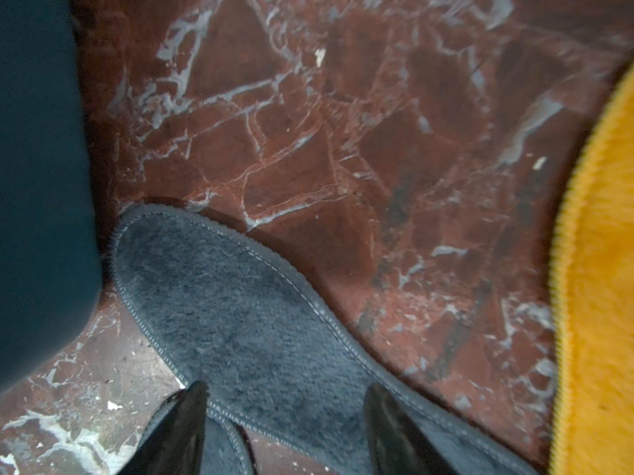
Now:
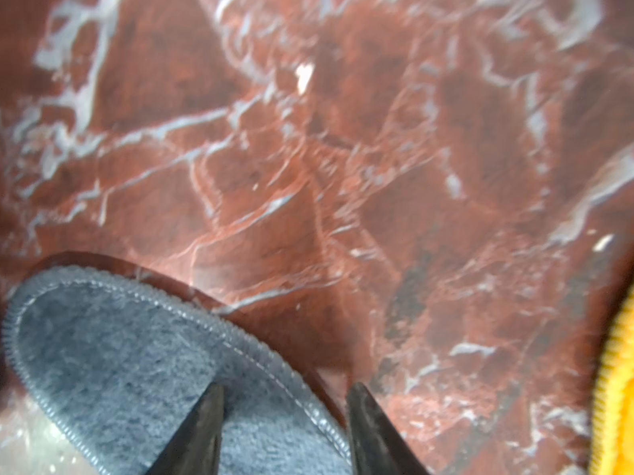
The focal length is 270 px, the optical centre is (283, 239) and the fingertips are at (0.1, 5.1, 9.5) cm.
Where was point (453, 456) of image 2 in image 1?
[442, 348]
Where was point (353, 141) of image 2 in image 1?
[352, 96]
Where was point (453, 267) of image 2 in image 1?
[428, 184]
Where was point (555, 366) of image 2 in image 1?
[516, 265]
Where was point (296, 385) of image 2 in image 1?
[300, 282]
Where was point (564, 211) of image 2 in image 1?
[506, 140]
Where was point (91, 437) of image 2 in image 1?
[159, 329]
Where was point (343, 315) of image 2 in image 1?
[349, 223]
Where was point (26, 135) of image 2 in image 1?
[146, 101]
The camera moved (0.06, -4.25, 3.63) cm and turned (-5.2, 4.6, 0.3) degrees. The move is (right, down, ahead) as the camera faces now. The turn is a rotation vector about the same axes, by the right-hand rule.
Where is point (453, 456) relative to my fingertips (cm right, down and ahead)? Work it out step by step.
Match in image 1: (442, 348)
Lens distortion: small
Without the rotation = (442, 348) rotated by (5.2, -4.6, -0.3) degrees = (410, 316)
Parallax in y = 316 - 456 = -140 px
Pixels from centre = 316 - 239 = 77 px
Depth = (focal length * move down - pixels from centre * move ahead) / parallax = (270 * (-4.25) - 77 * 3.63) / (-140) = (-1147.5 - 279.51) / (-140) = -1427.01 / (-140) = 10.2 cm
Right of the camera ≈ 6.5 cm
Down from the camera ≈ 7.7 cm
From the fingertips = (right, down, depth) - fingertips = (6.5, 7.7, 10.2) - (0.1, 5.1, 9.5) = (6.4, 2.6, 0.7) cm
Between the fingers? no
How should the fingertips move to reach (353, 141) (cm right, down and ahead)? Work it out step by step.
Match in image 1: (352, 96)
Lens distortion: small, but non-square pixels can throw off triangulation
Estimated depth ≈ 7.7 cm
Right of the camera ≈ 2.0 cm
Down from the camera ≈ -2.6 cm
From the fingertips = (right, down, depth) - fingertips = (2.0, -2.6, 7.7) - (0.1, 5.1, 9.5) = (1.9, -7.7, -1.8) cm
Between the fingers? no
